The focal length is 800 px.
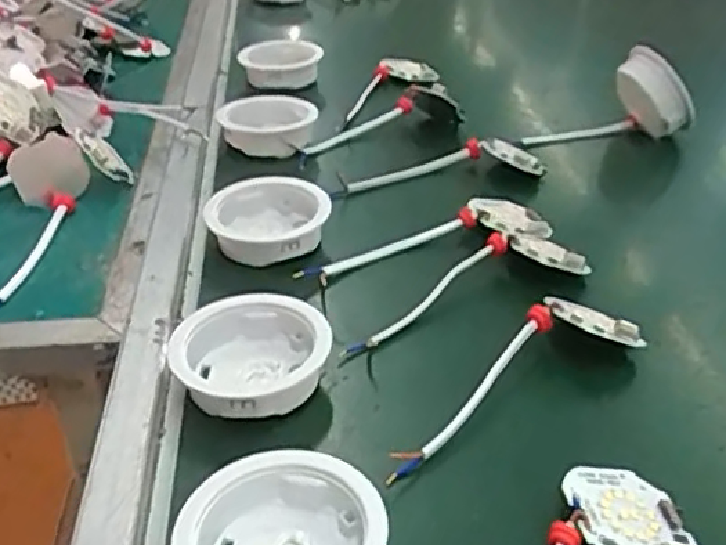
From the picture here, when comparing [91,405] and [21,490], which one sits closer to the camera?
[91,405]

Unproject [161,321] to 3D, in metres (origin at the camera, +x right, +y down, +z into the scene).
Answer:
(-0.100, 0.024, 0.397)

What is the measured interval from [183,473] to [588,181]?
1.913 ft

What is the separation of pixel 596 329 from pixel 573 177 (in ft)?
1.442

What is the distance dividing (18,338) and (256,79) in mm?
340

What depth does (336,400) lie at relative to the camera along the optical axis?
1.236 ft

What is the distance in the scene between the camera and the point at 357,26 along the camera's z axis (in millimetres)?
922

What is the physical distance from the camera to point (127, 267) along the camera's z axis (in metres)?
0.483

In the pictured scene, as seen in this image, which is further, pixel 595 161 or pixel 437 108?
pixel 595 161

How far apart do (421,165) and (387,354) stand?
0.220m

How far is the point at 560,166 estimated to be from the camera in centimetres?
79.0

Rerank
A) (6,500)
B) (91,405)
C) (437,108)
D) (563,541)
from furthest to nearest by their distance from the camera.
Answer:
(6,500)
(437,108)
(91,405)
(563,541)

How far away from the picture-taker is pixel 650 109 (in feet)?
2.140

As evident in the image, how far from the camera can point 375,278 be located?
0.489m

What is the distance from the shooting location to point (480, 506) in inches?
12.84

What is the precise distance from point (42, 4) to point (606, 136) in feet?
1.708

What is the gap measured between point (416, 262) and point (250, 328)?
0.136 metres

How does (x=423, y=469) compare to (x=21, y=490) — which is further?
(x=21, y=490)

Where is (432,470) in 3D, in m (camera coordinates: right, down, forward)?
(0.029, 0.084, 0.340)

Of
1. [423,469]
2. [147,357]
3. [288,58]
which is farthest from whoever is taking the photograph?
[288,58]

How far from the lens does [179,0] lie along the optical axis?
0.918m

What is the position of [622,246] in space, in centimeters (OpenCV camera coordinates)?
(29.9, -2.9, 91.6)

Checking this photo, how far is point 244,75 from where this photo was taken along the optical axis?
0.679 m
